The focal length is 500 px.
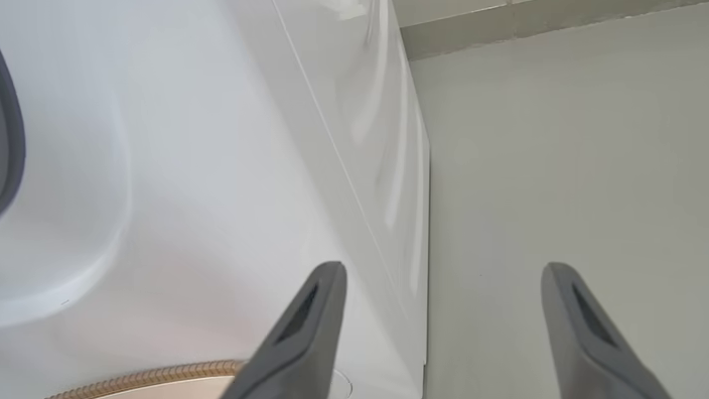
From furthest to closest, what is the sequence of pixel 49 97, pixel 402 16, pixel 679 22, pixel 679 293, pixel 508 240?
pixel 402 16 > pixel 679 22 > pixel 508 240 > pixel 679 293 > pixel 49 97

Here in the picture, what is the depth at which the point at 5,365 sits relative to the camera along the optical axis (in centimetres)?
44.8

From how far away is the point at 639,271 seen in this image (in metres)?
0.49

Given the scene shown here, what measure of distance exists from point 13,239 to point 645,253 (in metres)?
0.56

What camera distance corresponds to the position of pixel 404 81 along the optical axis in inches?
24.69

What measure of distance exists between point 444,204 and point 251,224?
0.43 meters

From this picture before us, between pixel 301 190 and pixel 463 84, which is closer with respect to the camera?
pixel 301 190

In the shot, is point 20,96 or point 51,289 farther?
point 51,289

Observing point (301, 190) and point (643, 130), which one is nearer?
point (301, 190)

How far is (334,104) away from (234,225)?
0.10 metres

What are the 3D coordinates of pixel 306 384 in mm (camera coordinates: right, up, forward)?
(-8, -33, 88)

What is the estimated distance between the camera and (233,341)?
38.1cm

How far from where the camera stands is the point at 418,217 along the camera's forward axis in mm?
577

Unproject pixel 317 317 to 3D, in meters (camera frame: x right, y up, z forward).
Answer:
(-0.007, -0.023, 0.098)

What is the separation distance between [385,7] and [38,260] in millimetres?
417

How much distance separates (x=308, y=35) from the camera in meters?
0.31

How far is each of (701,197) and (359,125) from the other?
42.8 cm

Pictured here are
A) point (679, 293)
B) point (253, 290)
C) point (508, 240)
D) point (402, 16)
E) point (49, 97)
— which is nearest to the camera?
point (49, 97)

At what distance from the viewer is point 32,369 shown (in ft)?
1.46

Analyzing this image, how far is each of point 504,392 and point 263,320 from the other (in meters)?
0.24

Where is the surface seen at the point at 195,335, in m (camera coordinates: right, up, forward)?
(-0.113, -0.099, 0.377)

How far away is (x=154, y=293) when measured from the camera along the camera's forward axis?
348mm

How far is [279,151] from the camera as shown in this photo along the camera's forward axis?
0.27 meters
